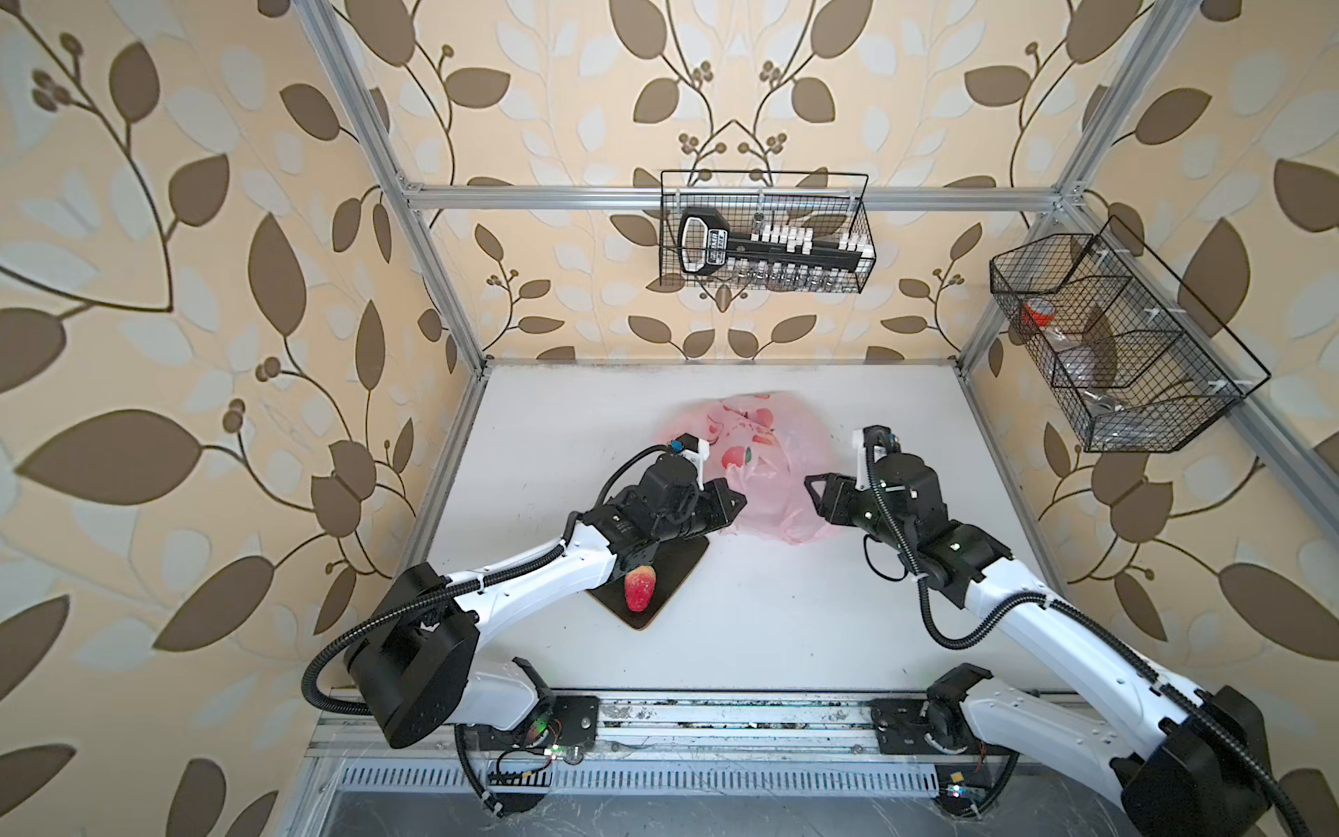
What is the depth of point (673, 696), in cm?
78.1
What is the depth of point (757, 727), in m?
0.759
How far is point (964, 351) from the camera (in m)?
1.229
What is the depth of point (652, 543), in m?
0.625
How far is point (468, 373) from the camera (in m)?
1.265
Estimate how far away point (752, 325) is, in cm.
119.0
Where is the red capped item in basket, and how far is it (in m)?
(1042, 310), 0.892 m
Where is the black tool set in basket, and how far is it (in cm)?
(707, 245), 86.0 cm
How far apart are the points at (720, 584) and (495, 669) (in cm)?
41.4
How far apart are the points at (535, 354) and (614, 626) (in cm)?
69.5
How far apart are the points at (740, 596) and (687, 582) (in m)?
0.094
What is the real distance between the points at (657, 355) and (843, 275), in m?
0.514
